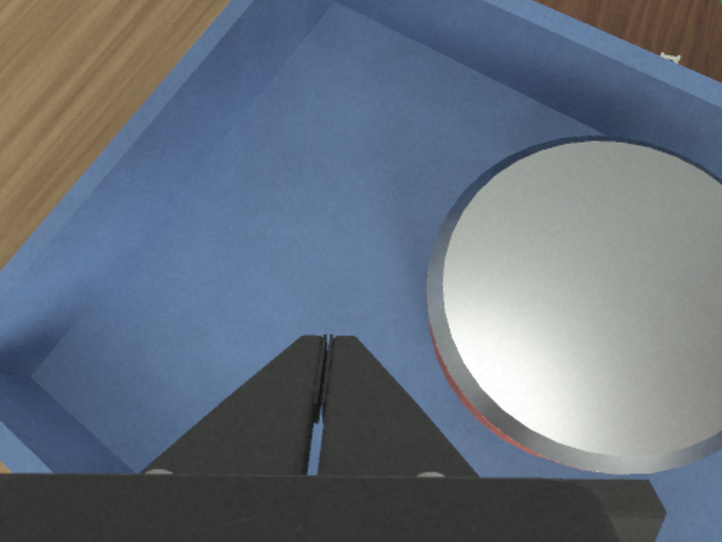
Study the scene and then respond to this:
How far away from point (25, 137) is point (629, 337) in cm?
22.7

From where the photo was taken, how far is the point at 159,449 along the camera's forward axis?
0.536ft

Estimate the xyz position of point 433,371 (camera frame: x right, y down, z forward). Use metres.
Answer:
(0.022, 0.030, 0.158)

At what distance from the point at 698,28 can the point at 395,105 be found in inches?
4.24

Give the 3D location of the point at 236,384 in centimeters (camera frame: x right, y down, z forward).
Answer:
(-4.0, 3.6, 16.6)

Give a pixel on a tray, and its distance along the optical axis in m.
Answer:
(315, 223), 0.178 m

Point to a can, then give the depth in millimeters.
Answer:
(591, 304), 124 millimeters

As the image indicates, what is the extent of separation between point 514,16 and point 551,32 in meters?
0.012

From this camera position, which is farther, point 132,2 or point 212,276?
point 132,2

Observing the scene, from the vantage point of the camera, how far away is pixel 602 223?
0.129 m

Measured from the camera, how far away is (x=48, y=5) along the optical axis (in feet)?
0.752

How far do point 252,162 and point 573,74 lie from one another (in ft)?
0.358

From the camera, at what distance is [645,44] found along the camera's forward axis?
0.600ft

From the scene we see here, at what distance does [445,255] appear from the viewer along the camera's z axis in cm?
13.2

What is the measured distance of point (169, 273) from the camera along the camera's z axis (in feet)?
0.590

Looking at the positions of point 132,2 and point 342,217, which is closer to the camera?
point 342,217

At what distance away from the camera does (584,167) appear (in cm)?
13.3

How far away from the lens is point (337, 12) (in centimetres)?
20.1
